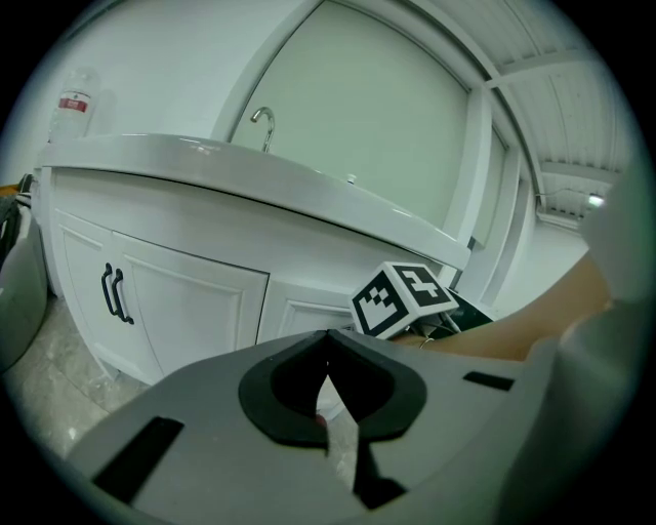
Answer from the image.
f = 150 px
The spot at pixel (269, 333) appears at a camera distance of 24 cm.
In this image, the depth of the spot at pixel (427, 196) is roughly 93 cm.
The distance between the camera and the spot at pixel (360, 303) comes out to 16 cm.
Of the spot at pixel (272, 349) and the spot at pixel (412, 274), the one sitting further away is the spot at pixel (412, 274).
